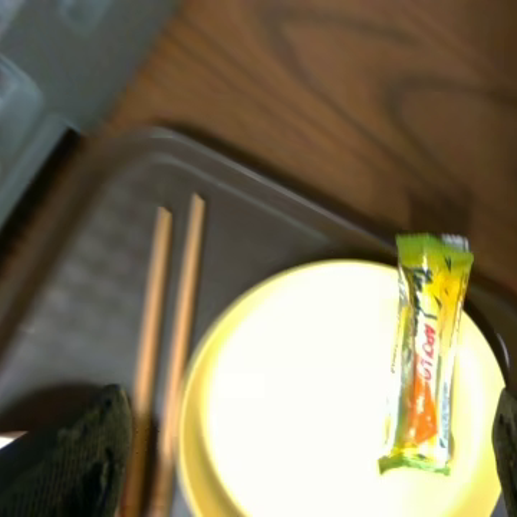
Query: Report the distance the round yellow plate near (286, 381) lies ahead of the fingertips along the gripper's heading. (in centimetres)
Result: 14.9 centimetres.
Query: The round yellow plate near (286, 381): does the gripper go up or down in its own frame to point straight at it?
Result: Down.
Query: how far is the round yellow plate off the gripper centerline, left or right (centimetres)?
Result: Left 1.3 centimetres.
